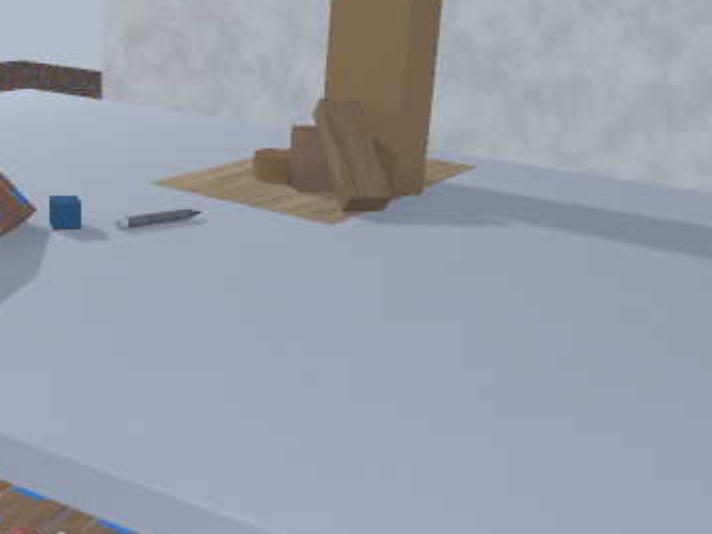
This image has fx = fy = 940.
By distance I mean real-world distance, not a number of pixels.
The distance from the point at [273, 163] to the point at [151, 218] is 0.222 metres.
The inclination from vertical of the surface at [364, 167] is 50°.
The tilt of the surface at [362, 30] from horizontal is 90°.
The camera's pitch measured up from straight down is 72°.
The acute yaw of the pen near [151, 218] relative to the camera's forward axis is 45°.
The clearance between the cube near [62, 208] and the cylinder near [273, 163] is 0.255 metres.
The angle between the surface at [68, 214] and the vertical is 1°.
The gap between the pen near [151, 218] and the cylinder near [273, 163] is 0.167 metres.
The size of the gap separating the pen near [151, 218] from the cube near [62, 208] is 0.030 metres.
